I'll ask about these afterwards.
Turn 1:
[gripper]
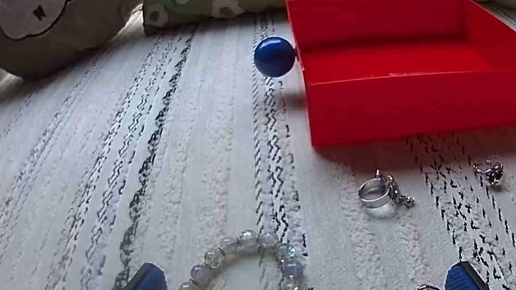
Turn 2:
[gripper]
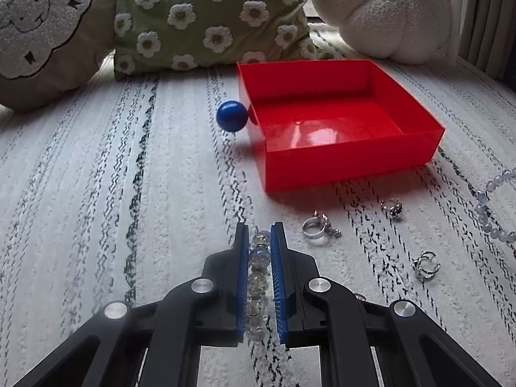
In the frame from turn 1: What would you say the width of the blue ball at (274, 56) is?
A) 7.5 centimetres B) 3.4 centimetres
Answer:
B
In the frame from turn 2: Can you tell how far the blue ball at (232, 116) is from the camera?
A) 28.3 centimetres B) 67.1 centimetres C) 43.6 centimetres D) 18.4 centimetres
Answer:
A
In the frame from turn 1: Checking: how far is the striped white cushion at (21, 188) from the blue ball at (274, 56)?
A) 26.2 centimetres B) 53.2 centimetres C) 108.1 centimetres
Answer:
A
